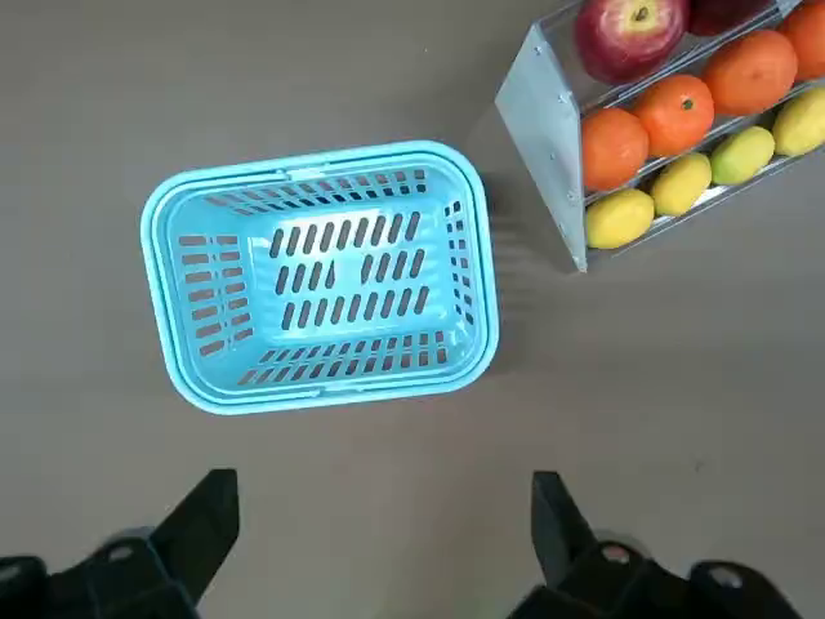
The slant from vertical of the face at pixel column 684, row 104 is 82°.
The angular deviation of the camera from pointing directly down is 7°.
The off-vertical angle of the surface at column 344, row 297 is 90°.
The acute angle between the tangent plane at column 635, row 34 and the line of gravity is 71°.
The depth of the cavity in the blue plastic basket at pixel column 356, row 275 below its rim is 181 mm.
